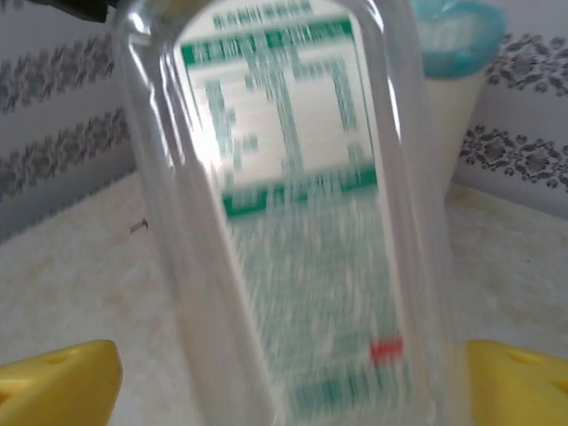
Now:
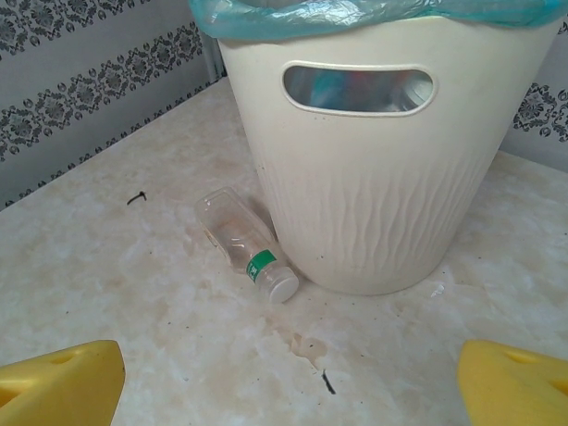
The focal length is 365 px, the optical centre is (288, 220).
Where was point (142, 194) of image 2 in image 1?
[144, 223]
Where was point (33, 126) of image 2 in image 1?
[52, 162]
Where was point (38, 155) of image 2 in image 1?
[53, 187]
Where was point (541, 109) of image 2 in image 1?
[504, 151]
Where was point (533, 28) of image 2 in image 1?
[449, 78]
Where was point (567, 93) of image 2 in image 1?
[523, 138]
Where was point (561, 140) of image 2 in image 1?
[524, 179]
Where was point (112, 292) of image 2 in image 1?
[111, 308]
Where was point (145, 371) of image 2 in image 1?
[137, 379]
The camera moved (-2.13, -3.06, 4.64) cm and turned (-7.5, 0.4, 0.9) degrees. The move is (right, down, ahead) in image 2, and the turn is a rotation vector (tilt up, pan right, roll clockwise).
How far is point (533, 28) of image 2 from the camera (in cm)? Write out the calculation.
Match in image 1: (449, 78)
Lens distortion: small
With the camera's turn undone = (449, 78) rotated by (7.5, -0.4, -0.9) degrees = (453, 18)
Parallax in x = 453 - 533 = -80 px
Pixels from centre = 453 - 288 = 165 px
Depth = (focal length · move right - pixels from centre · move ahead) / parallax = (365 · (-2.13) - 165 · 4.64) / (-80) = (-777.45 - 765.6) / (-80) = -1543.05 / (-80) = 19.3 cm
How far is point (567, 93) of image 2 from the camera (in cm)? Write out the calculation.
Match in image 1: (523, 138)
Lens distortion: small
With the camera's turn undone = (523, 138) rotated by (7.5, -0.4, -0.9) degrees = (527, 83)
Parallax in x = 527 - 567 = -40 px
Pixels from centre = 527 - 288 = 239 px
Depth = (focal length · move right - pixels from centre · move ahead) / parallax = (365 · (-2.13) - 239 · 4.64) / (-40) = (-777.45 - 1108.96) / (-40) = -1886.41 / (-40) = 47.2 cm
